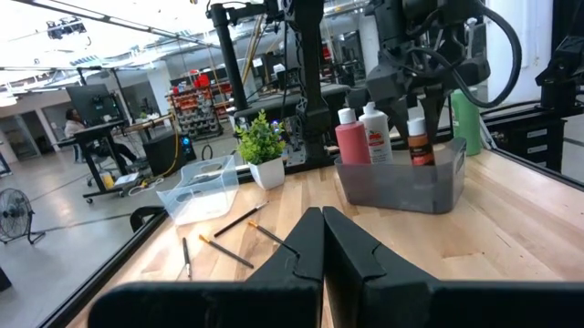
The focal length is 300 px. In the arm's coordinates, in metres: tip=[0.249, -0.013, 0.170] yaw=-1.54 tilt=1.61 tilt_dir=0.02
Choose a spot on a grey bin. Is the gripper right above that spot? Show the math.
Grey bin: pixel (401, 193)
Going straight down, the gripper lands: below the picture
Error right in the picture ≈ 0.121 m
Error up in the picture ≈ 0.322 m
Picture right, in the arm's axes = (cos(yaw), sin(yaw)) = (cos(-1.54), sin(-1.54)) = (0.031, -1.000)
Picture up, in the arm's axes = (-sin(yaw), cos(yaw)) = (1.000, 0.031)
Move = error right × picture right + error up × picture up = 0.121 × (0.031, -1.000) + 0.322 × (1.000, 0.031) = (0.326, -0.111) m
Goal = tip + move = (0.249, -0.013) + (0.326, -0.111) = (0.575, -0.124) m
Length of the move = √(0.326² + (-0.111)²) = 0.344 m
Lined up (within 0.02 m)? 0.344 ≥ 0.02, so no
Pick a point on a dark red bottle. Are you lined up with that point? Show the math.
Dark red bottle: pixel (420, 147)
Going straight down, the gripper lands: below the picture
Error right in the picture ≈ 0.157 m
Error up in the picture ≈ 0.324 m
Picture right, in the arm's axes = (cos(yaw), sin(yaw)) = (cos(-1.54), sin(-1.54)) = (0.031, -1.000)
Picture up, in the arm's axes = (-sin(yaw), cos(yaw)) = (1.000, 0.031)
Move = error right × picture right + error up × picture up = 0.157 × (0.031, -1.000) + 0.324 × (1.000, 0.031) = (0.329, -0.147) m
Goal = tip + move = (0.249, -0.013) + (0.329, -0.147) = (0.578, -0.160) m
Length of the move = √(0.329² + (-0.147)²) = 0.360 m
Lined up (within 0.02 m)? 0.360 ≥ 0.02, so no
